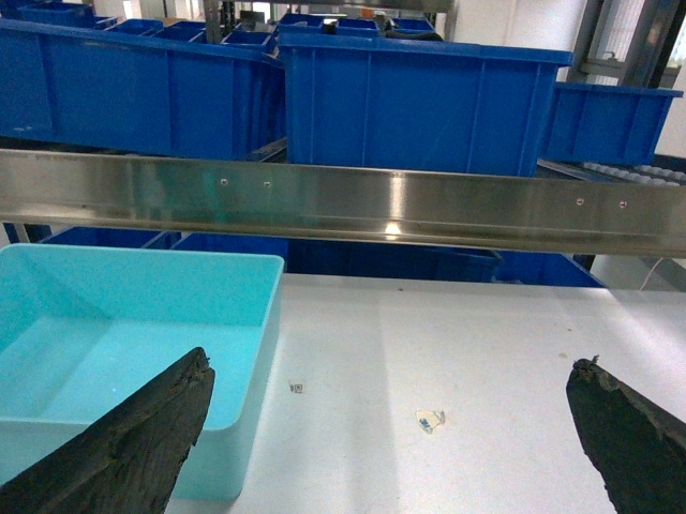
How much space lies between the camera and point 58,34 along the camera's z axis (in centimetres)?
61.8

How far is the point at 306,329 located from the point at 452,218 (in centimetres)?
24.2

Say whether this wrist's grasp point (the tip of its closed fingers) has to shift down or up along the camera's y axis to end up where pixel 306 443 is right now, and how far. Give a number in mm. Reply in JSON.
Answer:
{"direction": "down", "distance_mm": 142}

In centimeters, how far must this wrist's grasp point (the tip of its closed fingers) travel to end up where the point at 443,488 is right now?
31.9

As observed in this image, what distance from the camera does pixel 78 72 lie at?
0.644m

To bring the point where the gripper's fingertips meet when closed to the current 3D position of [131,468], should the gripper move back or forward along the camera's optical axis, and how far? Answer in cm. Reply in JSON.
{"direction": "back", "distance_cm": 2.9}

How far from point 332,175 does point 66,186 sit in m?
0.352

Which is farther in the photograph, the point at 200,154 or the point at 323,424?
the point at 200,154

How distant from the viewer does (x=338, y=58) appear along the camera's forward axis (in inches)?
19.97

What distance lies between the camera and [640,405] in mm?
82

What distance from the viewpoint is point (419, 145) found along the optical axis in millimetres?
551

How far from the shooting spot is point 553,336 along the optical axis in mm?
561

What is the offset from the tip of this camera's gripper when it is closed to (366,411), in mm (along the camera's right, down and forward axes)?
(7, 125, 330)

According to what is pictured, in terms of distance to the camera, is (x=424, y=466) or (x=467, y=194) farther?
(x=467, y=194)

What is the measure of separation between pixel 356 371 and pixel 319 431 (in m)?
0.090

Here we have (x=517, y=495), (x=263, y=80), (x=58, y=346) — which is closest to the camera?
(x=517, y=495)

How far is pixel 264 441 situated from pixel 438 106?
16.80 inches

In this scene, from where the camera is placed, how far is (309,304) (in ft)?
1.925

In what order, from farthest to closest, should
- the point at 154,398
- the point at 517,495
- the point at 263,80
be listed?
the point at 263,80 → the point at 517,495 → the point at 154,398

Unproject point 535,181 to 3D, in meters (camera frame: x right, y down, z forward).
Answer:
(0.238, -0.107, 0.552)

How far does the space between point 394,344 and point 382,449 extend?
151mm

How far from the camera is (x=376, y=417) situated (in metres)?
0.425

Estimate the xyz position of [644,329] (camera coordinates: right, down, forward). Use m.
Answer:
(0.406, 0.089, 0.591)

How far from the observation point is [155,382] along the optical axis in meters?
0.085

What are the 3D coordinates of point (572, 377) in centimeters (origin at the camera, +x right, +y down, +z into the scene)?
(5.2, 2.7, 10.1)

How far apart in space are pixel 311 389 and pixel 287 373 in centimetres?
3.5

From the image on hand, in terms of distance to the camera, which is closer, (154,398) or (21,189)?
(154,398)
